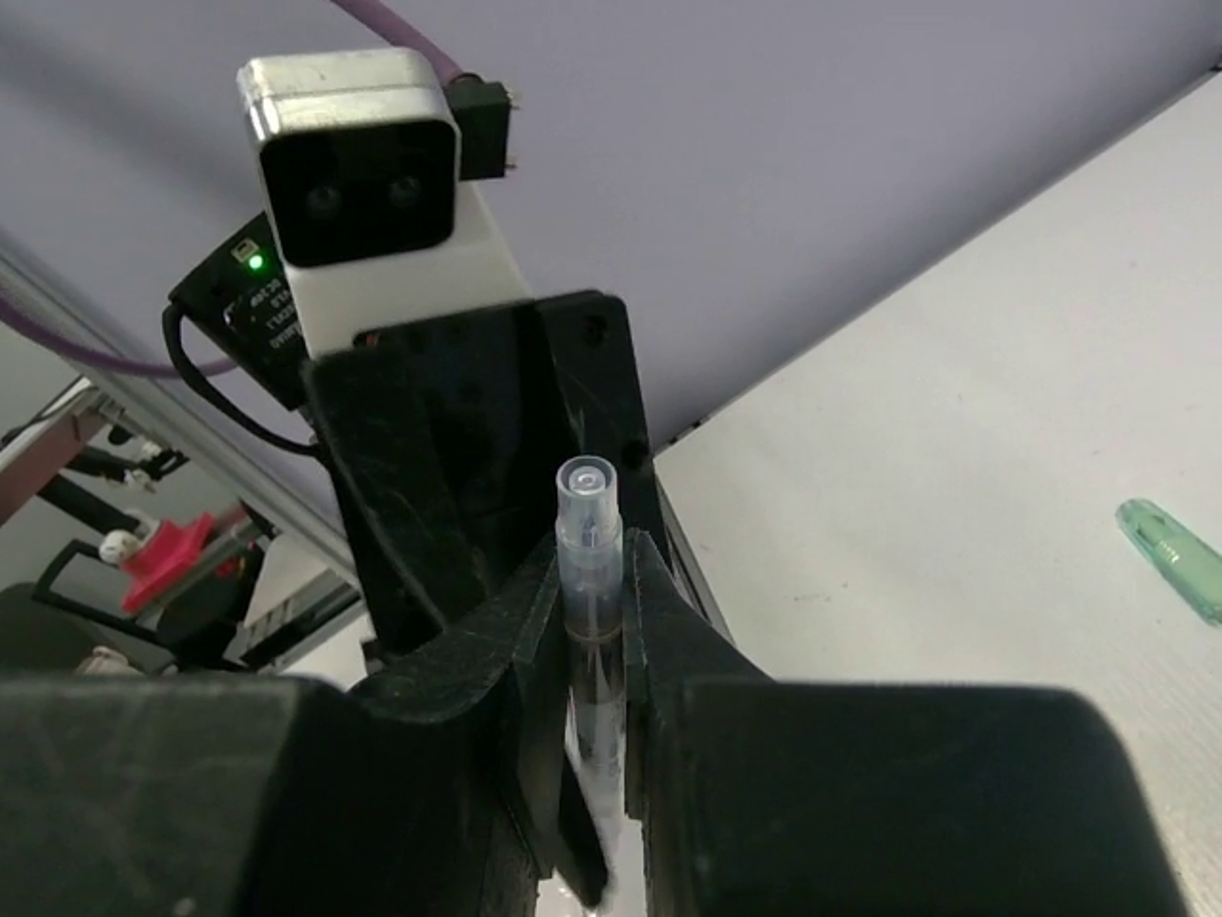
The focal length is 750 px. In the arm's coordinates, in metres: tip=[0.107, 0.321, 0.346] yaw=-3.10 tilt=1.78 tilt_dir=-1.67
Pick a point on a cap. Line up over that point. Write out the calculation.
Cap: at (589, 503)
Where the gripper would land: below the image
Offset right in the image ≈ 0.016 m
Offset up in the image ≈ -0.023 m (as if seen from straight overhead; perspective puts the point's pixel above the landing spot)
Image right, in the arm's axes = (cos(yaw), sin(yaw)) = (cos(-3.10), sin(-3.10)) = (-0.999, -0.042)
Image up, in the arm's axes = (-sin(yaw), cos(yaw)) = (0.042, -0.999)
Move = offset right × image right + offset up × image up = 0.016 × (-0.999, -0.042) + (-0.023) × (0.042, -0.999) = (-0.017, 0.022) m
Target = tip + move = (0.107, 0.321) + (-0.017, 0.022) = (0.090, 0.343) m
Length of the move = √((-0.017)² + 0.022²) = 0.028 m
Lined up before the move (within 0.02 m)? 0.028 ≥ 0.02, so no
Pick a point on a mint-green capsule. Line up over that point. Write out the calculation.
Mint-green capsule: at (1169, 556)
Where the gripper would land: below the image
Offset right in the image ≈ 0.154 m
Offset up in the image ≈ 0.187 m
Image right, in the arm's axes = (cos(yaw), sin(yaw)) = (cos(-3.10), sin(-3.10)) = (-0.999, -0.042)
Image up, in the arm's axes = (-sin(yaw), cos(yaw)) = (0.042, -0.999)
Move = offset right × image right + offset up × image up = 0.154 × (-0.999, -0.042) + 0.187 × (0.042, -0.999) = (-0.146, -0.193) m
Target = tip + move = (0.107, 0.321) + (-0.146, -0.193) = (-0.039, 0.128) m
Length of the move = √((-0.146)² + (-0.193)²) = 0.242 m
Lined up before the move (within 0.02 m)? 0.242 ≥ 0.02, so no
